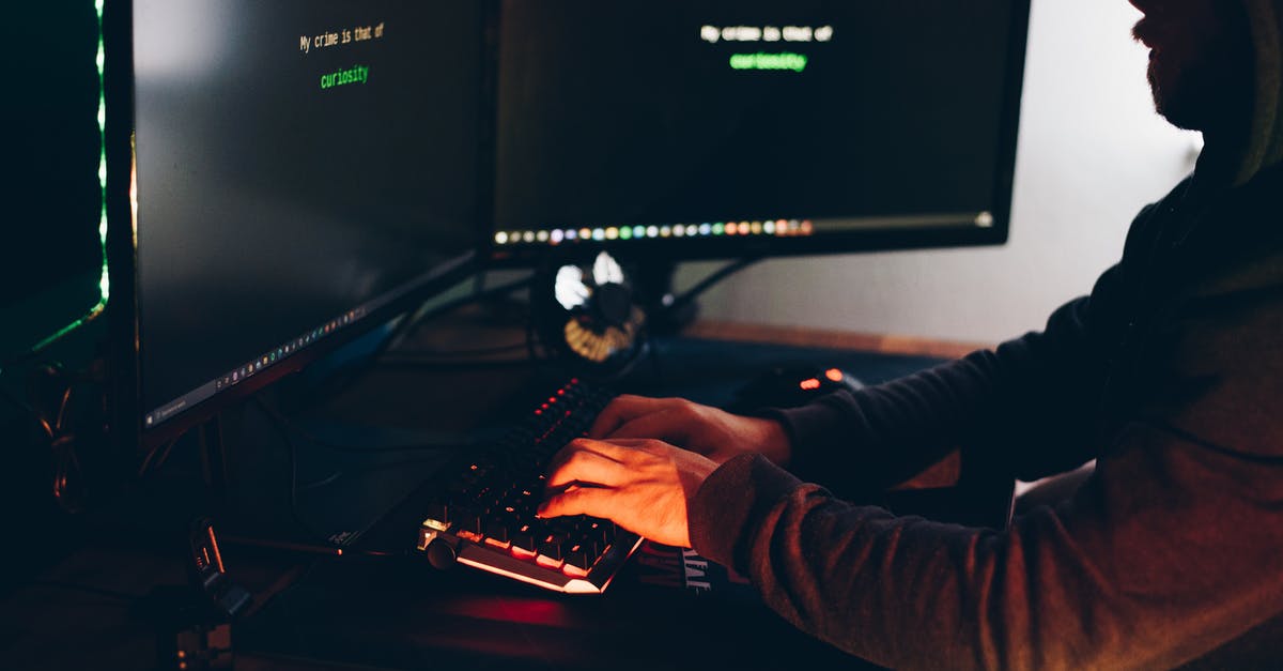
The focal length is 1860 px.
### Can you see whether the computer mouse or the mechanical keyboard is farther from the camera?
computer mouse

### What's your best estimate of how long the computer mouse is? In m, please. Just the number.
0.14

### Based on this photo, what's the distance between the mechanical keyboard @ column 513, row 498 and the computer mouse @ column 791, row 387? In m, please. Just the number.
0.43

